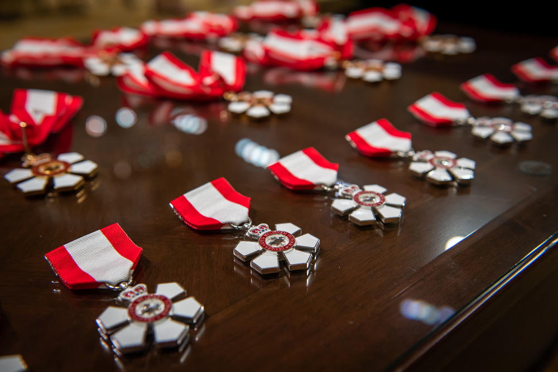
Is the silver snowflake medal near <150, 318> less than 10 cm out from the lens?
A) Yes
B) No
B)

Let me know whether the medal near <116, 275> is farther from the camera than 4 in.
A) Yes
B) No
A)

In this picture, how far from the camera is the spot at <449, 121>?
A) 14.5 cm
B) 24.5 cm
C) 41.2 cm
C)

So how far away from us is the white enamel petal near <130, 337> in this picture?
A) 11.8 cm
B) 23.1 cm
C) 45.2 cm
B)

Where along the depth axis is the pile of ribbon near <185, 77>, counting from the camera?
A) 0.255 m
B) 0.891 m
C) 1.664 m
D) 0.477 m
D)

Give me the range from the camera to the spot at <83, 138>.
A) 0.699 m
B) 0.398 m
B)

